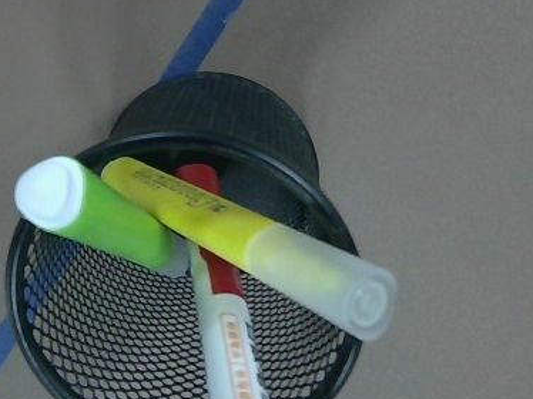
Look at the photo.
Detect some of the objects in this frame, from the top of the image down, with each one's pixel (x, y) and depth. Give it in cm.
green marker: [59, 195]; 13.5 cm
yellow highlighter: [349, 291]; 14.1 cm

